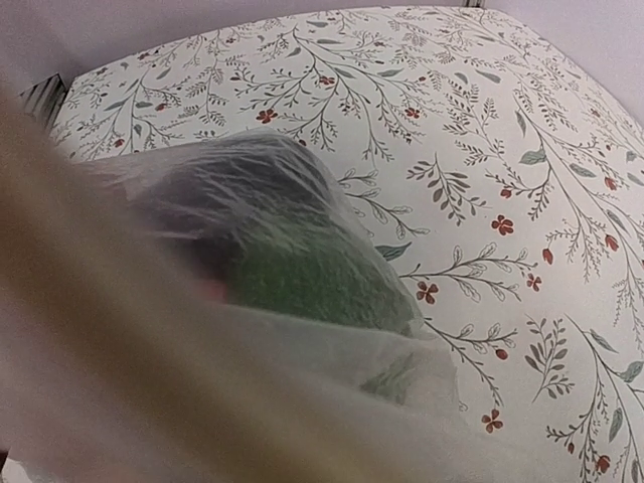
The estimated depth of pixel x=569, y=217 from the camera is 8.6 inches.
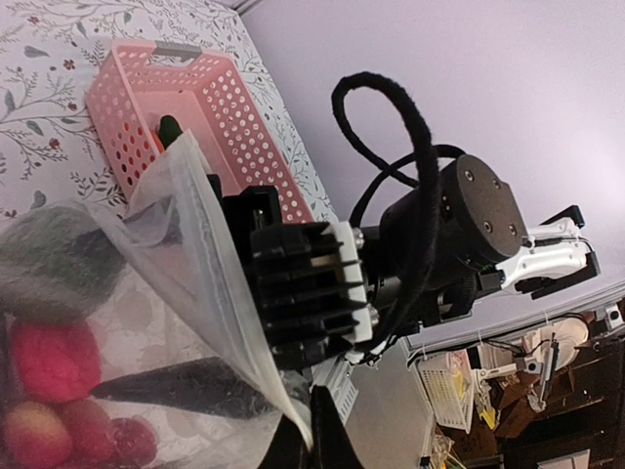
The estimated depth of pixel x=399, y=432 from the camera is 25.5 inches.
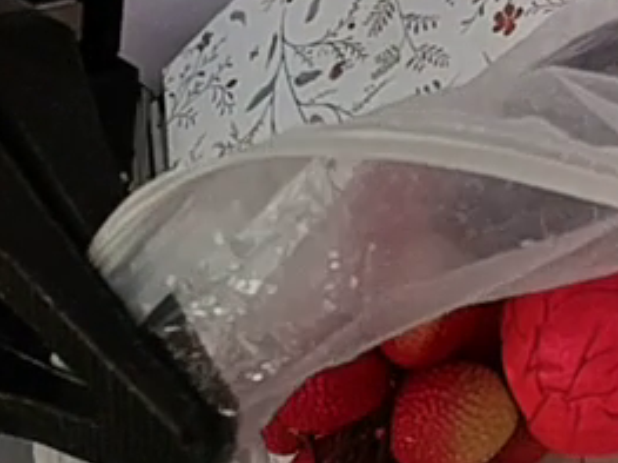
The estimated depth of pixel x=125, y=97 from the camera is 6.7 inches.
